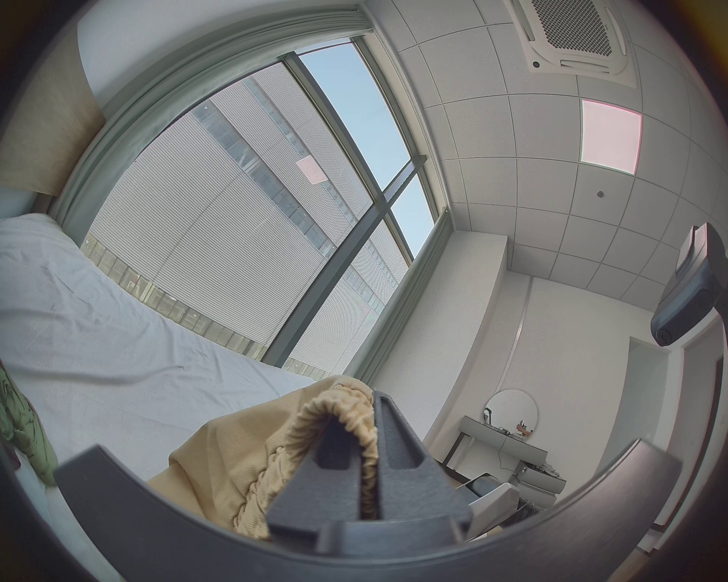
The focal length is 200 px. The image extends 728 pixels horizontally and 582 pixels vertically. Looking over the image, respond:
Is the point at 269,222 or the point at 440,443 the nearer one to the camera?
the point at 269,222

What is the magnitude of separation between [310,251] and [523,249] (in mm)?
2606

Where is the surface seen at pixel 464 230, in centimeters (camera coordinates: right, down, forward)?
(145.8, -88.3, 256.3)

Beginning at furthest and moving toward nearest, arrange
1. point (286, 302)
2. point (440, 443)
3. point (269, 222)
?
point (440, 443) > point (286, 302) > point (269, 222)

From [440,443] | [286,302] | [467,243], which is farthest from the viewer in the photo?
[467,243]

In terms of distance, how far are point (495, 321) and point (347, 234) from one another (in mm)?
2257

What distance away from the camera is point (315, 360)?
1.591 m

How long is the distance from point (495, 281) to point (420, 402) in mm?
1554

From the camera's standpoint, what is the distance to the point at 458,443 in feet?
5.524

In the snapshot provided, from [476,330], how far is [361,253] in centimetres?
139.8

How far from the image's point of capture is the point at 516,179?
58.07 inches

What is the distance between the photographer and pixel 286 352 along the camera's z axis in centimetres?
129.8

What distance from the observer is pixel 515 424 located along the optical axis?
1.573m

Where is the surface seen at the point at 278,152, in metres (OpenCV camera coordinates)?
(-0.544, -0.898, 1.039)

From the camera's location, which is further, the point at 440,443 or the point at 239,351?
the point at 440,443

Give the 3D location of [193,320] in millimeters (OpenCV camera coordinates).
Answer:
(-983, 167, 915)

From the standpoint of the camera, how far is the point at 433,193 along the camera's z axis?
2.351 metres

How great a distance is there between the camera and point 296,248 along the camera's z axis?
134.2cm

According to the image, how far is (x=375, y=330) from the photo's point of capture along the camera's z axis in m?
1.892

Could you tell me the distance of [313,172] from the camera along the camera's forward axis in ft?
4.136

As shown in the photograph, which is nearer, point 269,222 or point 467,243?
point 269,222

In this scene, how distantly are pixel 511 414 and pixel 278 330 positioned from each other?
2.614 meters

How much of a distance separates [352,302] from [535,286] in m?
2.655
